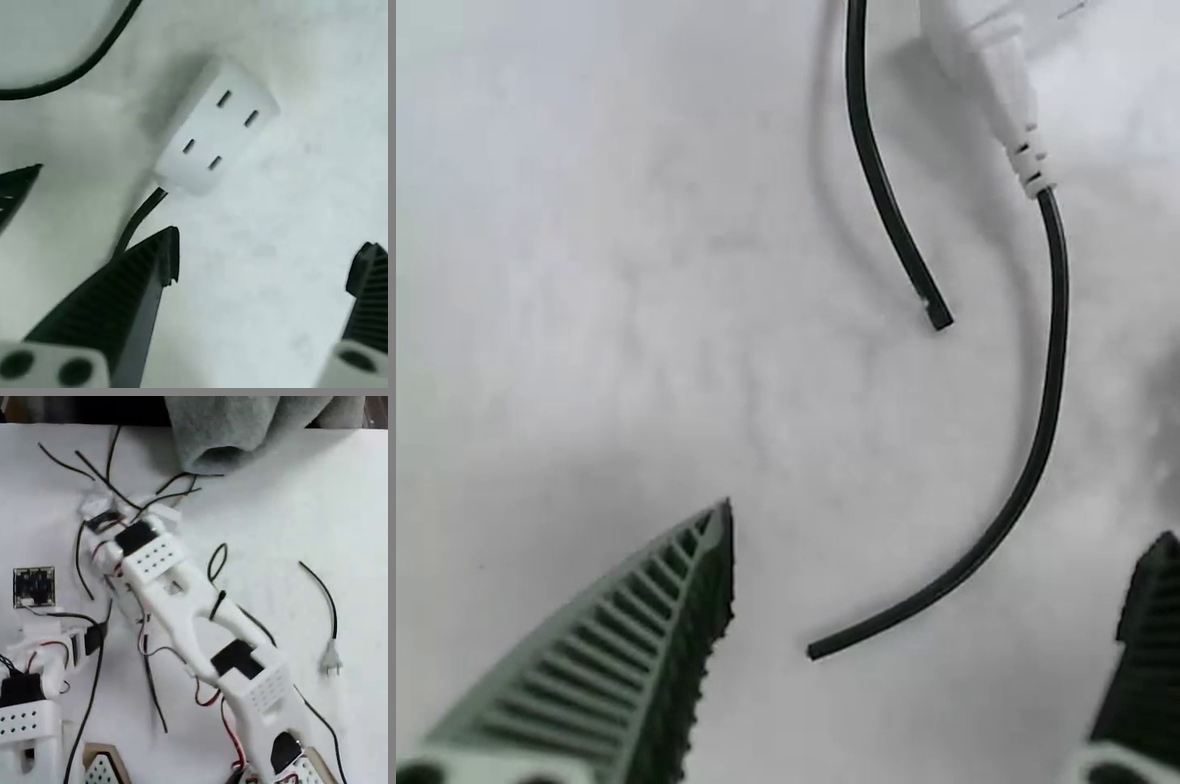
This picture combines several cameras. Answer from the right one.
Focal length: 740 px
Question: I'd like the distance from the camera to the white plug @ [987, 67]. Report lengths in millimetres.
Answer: 166 mm

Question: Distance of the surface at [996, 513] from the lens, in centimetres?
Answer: 16.5 cm

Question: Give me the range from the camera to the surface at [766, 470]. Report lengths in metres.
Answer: 0.171 m

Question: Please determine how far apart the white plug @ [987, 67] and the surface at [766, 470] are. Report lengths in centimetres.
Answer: 10.3 cm

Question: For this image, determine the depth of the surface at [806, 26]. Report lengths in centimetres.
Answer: 20.1 cm

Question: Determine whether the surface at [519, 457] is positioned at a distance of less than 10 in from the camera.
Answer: yes

